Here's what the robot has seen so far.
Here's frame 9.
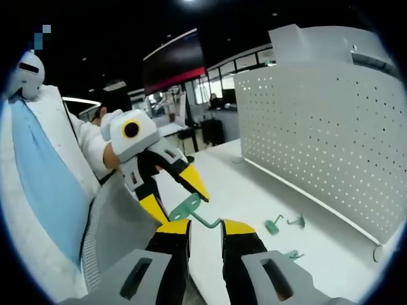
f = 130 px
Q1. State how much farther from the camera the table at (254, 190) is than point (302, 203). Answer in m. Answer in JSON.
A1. {"result_m": 0.104}

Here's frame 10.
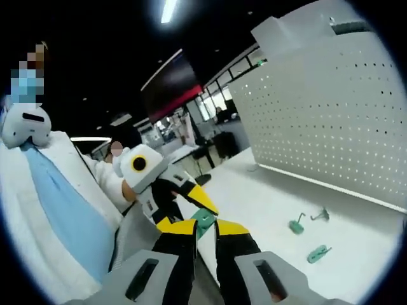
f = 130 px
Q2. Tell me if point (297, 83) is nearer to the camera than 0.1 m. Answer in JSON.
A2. {"result": false}

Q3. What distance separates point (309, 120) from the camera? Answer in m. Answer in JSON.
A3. {"result_m": 0.259}

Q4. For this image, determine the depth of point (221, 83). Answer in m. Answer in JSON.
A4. {"result_m": 4.678}

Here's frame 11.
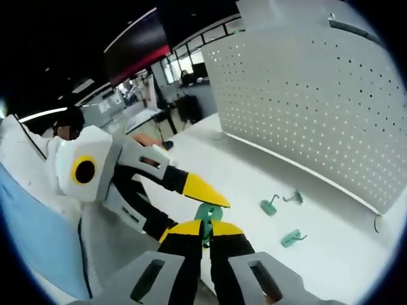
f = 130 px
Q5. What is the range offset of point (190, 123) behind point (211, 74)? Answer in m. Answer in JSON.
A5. {"result_m": 2.372}

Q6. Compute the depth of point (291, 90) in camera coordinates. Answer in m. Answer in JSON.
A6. {"result_m": 0.235}

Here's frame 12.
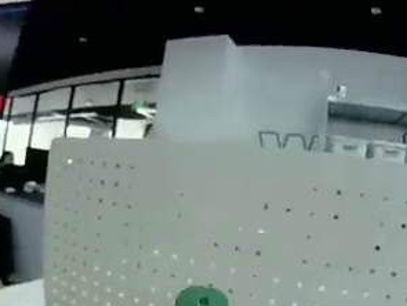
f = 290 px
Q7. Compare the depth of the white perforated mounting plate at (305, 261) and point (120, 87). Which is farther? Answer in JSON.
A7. {"result": "point (120, 87)"}

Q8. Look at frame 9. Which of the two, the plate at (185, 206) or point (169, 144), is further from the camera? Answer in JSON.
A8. {"result": "point (169, 144)"}

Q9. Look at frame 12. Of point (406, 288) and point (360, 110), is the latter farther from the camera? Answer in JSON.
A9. {"result": true}

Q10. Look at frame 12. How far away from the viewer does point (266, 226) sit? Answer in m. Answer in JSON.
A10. {"result_m": 0.305}

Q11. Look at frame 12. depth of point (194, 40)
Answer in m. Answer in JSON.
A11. {"result_m": 3.057}

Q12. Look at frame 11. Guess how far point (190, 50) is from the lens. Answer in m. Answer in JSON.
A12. {"result_m": 3.796}

